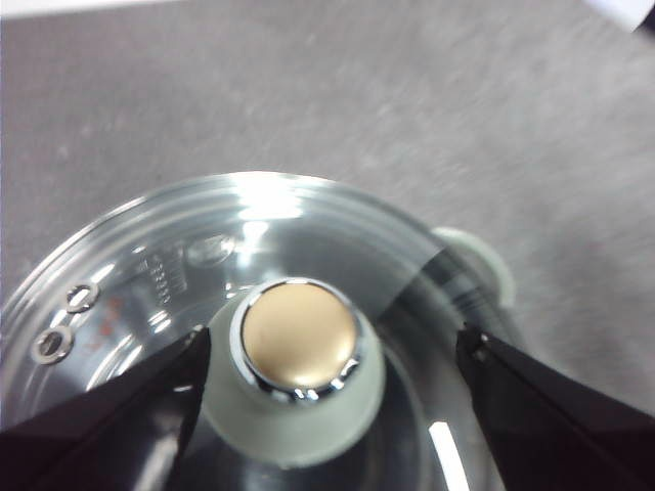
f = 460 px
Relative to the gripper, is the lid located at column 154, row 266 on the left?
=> yep
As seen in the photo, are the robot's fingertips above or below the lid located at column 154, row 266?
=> In the photo, the robot's fingertips are below the lid located at column 154, row 266.
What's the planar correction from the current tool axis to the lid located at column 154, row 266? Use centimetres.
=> It's 9.5 cm left and 2.4 cm down.
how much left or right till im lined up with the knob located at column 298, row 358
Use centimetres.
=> Approximately 1.2 cm left.
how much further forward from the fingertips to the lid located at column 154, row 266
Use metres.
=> 0.110 m from the fingertips.
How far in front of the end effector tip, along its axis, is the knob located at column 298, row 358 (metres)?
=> That'd be 0.018 m.
